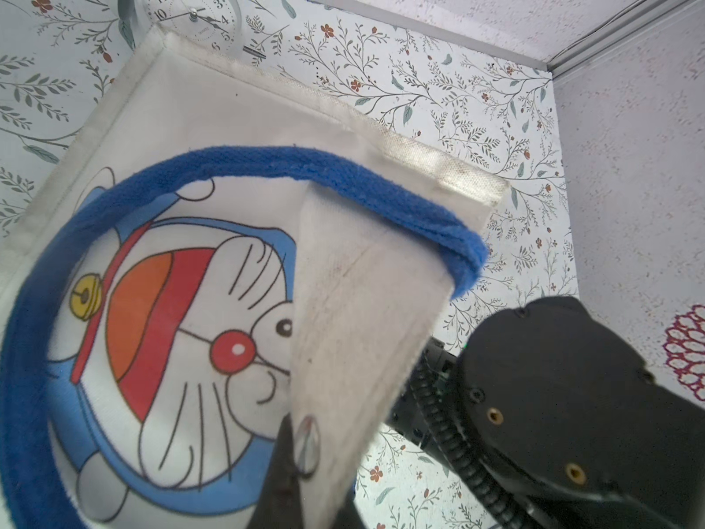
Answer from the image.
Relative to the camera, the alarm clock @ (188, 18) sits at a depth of 27 centimeters.
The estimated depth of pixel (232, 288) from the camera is 13 centimeters.
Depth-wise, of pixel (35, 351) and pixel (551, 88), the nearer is pixel (35, 351).
